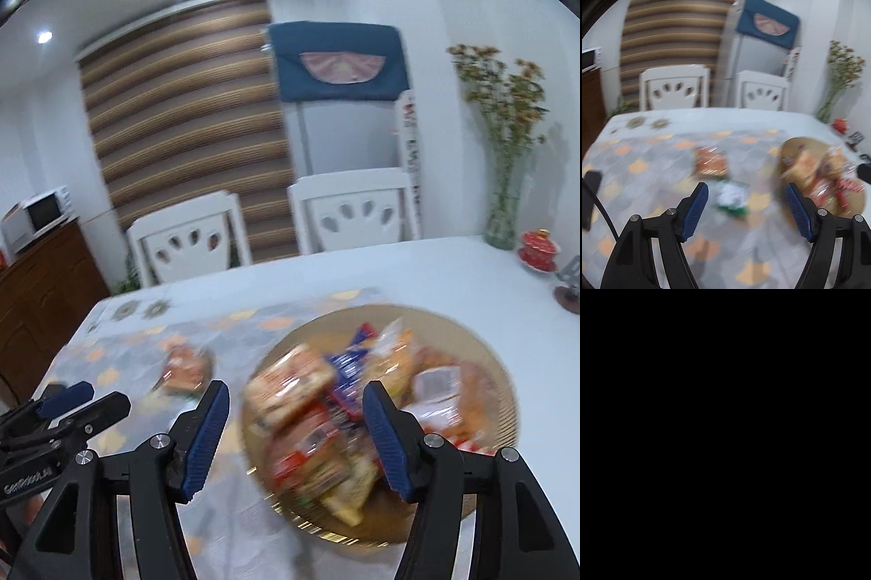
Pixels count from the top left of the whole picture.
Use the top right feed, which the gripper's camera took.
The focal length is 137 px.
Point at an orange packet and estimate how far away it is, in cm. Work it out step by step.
Location: (711, 163)
Endpoints: (694, 162), (727, 161)
Size in the image = √((727 − 694)² + (162 − 161)²) = 33 px
Real size ≈ 7.2 cm
Depth = focal length × real size ÷ size in the image = 137 × 7.2 ÷ 33 = 29.9 cm
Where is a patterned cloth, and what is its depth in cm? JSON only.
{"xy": [636, 155], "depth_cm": 27.1}
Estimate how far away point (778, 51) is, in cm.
94.7
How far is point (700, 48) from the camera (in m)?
1.19
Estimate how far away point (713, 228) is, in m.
0.21
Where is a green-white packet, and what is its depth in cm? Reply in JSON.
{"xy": [732, 197], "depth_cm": 24.5}
